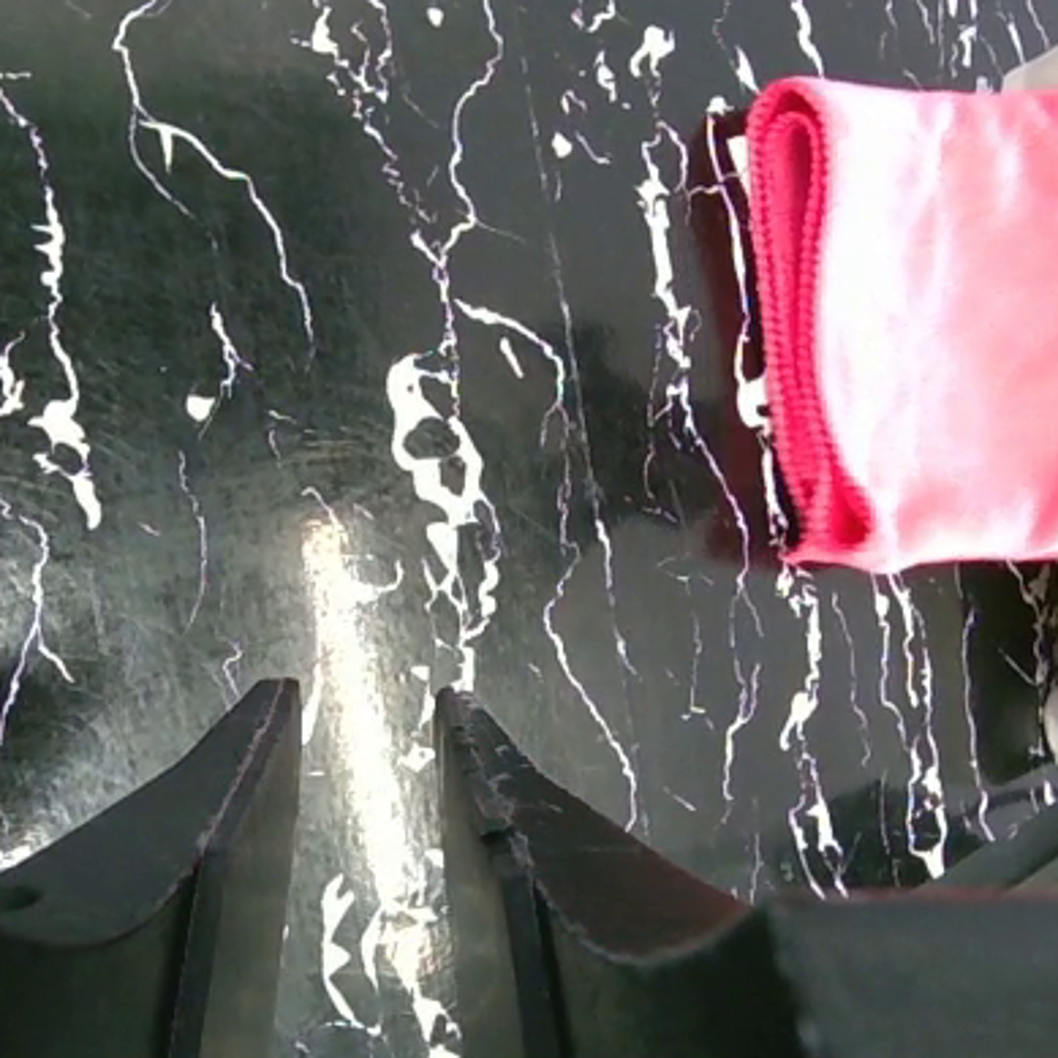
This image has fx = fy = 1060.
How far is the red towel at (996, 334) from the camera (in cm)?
34.3
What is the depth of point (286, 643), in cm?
24.2
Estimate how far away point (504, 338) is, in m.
0.28
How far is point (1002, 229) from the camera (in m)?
0.34
